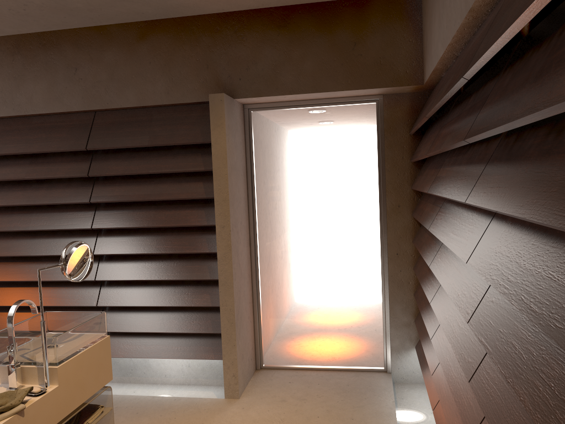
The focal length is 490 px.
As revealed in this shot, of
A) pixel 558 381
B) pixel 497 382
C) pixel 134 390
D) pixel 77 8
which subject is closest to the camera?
pixel 558 381

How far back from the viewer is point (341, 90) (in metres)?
3.23

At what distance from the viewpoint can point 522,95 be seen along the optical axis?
1.03m

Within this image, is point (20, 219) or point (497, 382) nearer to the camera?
point (497, 382)

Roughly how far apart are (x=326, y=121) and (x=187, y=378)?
7.11ft

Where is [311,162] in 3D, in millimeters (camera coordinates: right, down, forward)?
(212, -365, 3577)

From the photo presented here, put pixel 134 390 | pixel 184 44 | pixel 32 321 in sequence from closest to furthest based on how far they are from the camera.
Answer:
pixel 32 321
pixel 184 44
pixel 134 390

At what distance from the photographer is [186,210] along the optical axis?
3.45 m

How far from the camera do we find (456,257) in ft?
6.81

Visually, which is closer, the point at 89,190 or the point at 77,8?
the point at 77,8

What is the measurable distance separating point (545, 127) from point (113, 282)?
3.20 m

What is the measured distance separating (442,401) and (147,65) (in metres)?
2.81

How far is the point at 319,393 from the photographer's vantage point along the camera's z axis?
10.7ft

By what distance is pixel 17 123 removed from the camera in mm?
3711

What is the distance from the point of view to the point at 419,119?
3.03 m

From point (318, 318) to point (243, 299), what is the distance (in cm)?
62

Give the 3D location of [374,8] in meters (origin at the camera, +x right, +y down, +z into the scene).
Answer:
(0.60, -1.31, 3.16)

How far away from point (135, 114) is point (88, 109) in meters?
0.35

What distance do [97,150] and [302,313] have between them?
1.93m

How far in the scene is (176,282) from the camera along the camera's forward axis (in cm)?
353

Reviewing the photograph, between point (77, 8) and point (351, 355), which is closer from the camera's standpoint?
point (77, 8)

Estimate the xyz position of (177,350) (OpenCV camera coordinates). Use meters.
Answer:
(-0.75, 0.99, 3.51)

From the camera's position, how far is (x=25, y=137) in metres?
3.64
